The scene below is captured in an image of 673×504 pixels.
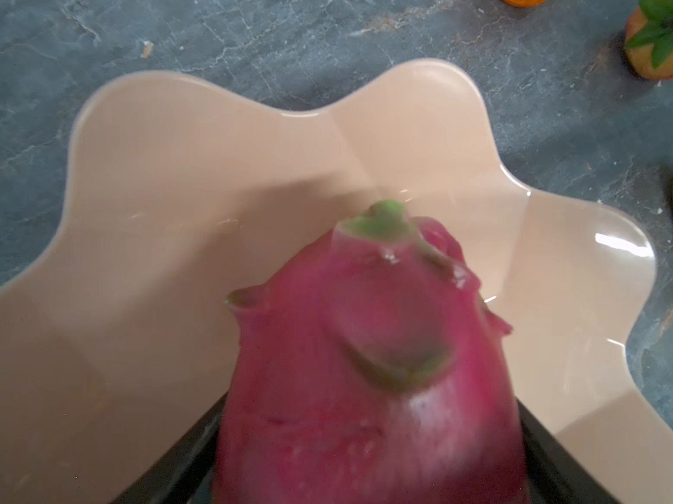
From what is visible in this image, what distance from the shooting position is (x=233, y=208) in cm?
11.2

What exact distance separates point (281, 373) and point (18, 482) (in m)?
0.093

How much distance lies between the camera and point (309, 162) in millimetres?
113

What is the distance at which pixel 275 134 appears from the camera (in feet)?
0.339

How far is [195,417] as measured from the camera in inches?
5.01

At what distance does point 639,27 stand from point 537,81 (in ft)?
0.253

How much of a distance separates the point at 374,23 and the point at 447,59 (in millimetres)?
49

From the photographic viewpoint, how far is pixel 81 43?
14.8 centimetres

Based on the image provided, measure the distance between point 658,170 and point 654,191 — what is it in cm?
1.6

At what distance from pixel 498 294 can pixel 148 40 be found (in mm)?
211

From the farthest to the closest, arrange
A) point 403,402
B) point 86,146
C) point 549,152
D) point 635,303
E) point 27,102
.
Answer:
point 549,152
point 27,102
point 635,303
point 86,146
point 403,402

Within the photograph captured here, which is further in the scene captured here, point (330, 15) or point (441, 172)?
point (330, 15)

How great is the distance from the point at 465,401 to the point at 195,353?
105mm

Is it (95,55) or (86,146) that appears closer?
(86,146)

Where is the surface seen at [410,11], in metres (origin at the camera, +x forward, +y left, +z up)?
(0.170, -0.046, 0.139)

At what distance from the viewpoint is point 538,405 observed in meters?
0.129

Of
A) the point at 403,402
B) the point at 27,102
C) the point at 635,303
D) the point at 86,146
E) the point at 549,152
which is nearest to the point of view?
the point at 403,402

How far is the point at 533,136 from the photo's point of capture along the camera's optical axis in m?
0.175

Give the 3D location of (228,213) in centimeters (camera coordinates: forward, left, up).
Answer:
(11.2, 3.9, 1.4)

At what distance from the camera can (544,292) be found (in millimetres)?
121

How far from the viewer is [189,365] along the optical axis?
0.406 feet

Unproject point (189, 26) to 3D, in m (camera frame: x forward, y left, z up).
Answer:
(0.154, 0.076, 0.110)

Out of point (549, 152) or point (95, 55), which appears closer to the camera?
point (95, 55)
